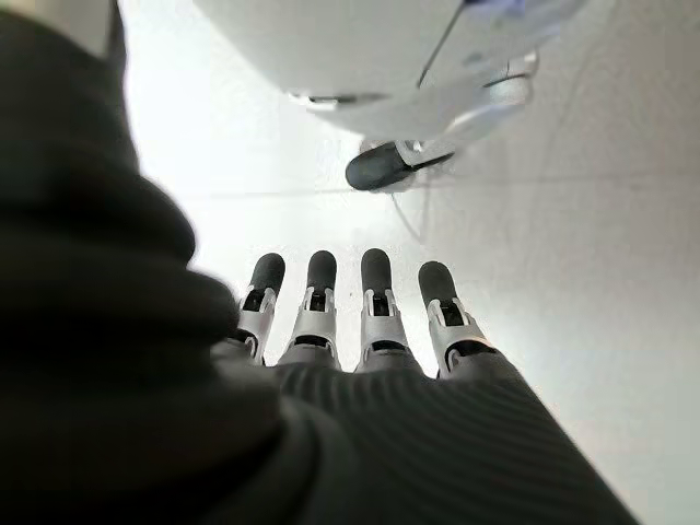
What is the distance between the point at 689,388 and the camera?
32.6 centimetres
